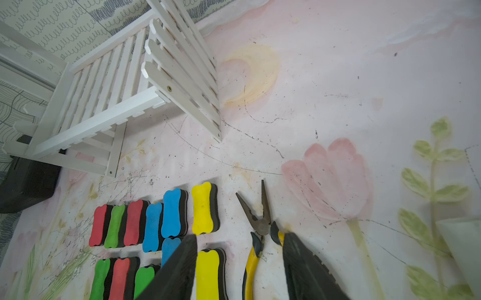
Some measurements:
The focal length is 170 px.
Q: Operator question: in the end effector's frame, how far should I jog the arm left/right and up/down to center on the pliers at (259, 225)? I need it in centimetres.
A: 2.8 to the right and 10.2 down
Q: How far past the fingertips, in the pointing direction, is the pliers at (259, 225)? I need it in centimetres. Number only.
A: 9.6
